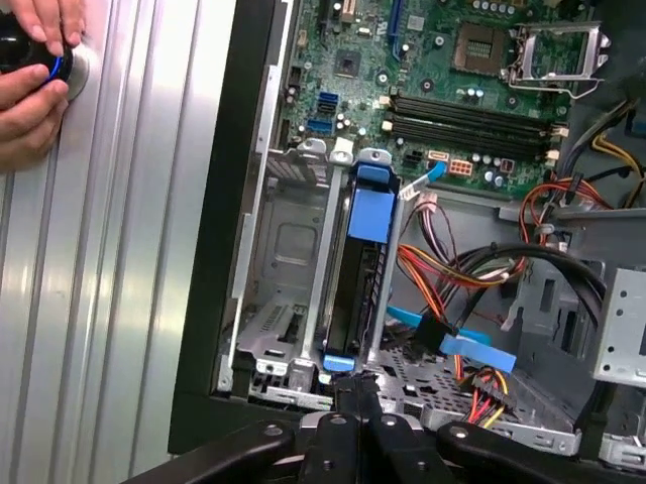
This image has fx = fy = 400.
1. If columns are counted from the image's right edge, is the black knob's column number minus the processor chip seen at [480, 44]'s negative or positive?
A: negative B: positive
B
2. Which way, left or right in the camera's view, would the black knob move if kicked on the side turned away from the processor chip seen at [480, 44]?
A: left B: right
B
